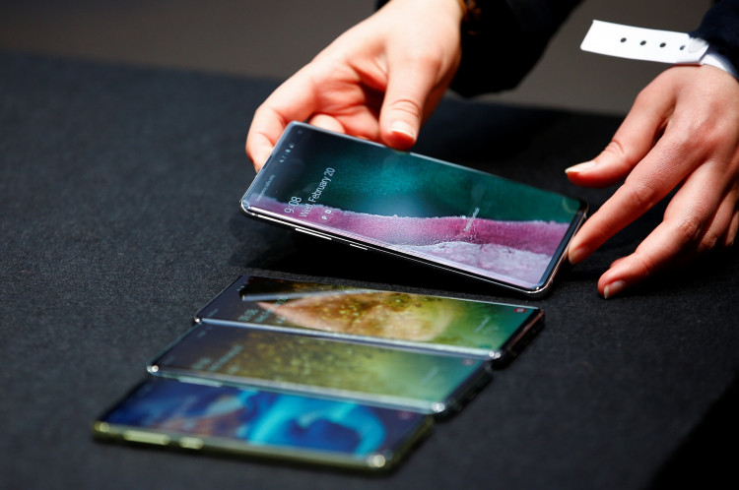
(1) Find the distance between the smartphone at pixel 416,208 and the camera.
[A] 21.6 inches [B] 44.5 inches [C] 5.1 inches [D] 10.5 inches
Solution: A
